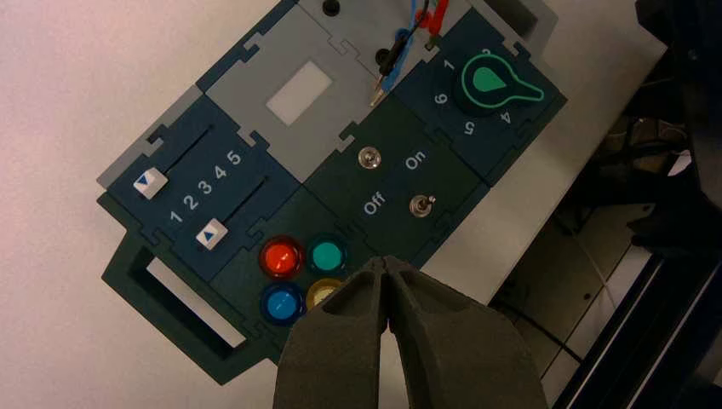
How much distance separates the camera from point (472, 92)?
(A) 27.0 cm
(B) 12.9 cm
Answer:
(A)
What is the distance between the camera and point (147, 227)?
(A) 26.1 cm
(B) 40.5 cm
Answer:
(A)
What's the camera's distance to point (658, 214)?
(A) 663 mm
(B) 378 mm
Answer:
(B)
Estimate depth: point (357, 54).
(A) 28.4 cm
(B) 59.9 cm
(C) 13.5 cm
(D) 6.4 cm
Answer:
(A)
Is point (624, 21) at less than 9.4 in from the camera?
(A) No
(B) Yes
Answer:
(A)
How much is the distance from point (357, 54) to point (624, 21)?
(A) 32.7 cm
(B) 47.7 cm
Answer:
(A)
